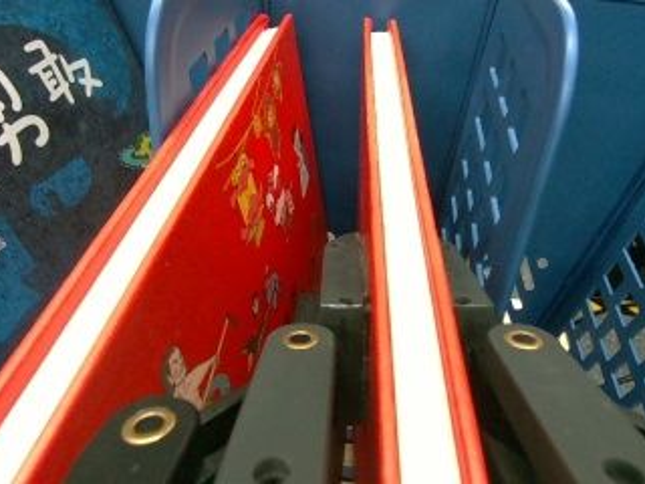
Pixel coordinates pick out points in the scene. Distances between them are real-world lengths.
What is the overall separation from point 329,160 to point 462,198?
64 mm

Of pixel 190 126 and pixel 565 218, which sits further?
pixel 565 218

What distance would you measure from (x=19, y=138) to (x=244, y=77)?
0.242 ft

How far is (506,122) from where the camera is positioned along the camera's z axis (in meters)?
0.114

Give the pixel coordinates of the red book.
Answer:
(406,243)

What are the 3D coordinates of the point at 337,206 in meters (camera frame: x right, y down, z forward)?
(0.008, -0.017, 0.216)

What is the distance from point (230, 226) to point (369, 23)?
8.1 centimetres

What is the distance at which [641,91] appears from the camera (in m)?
0.155

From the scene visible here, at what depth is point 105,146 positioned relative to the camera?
0.543 ft

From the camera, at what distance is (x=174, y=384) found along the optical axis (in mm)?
66

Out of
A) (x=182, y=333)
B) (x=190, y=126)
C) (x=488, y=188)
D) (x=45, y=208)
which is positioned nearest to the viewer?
(x=182, y=333)

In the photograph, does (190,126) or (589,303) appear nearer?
(190,126)

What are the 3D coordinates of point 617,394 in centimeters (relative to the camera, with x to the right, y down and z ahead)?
(12.5, 6.5, 17.7)

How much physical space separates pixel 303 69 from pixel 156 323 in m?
0.126

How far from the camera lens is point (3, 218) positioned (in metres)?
0.135

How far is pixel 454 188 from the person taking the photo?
0.175m

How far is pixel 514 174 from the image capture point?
0.330 feet

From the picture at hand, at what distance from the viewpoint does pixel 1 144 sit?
13.2 centimetres
